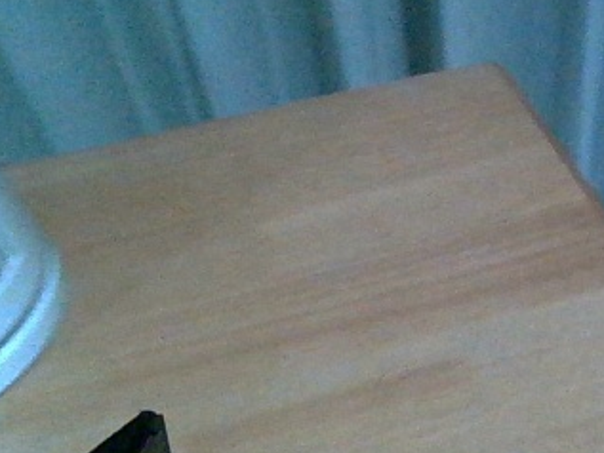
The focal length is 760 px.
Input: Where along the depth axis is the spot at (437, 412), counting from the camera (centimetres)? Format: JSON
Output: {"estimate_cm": 27.4}
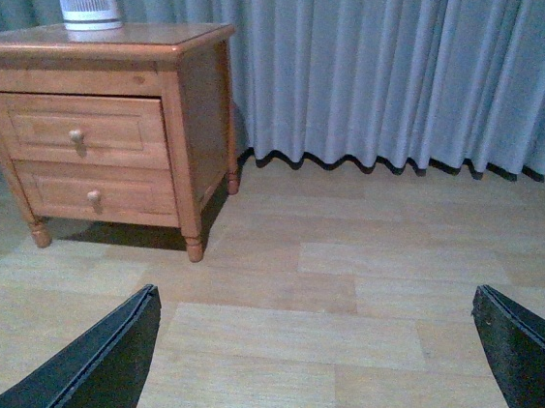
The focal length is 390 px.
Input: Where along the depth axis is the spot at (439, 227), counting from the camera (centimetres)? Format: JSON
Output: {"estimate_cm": 107.1}
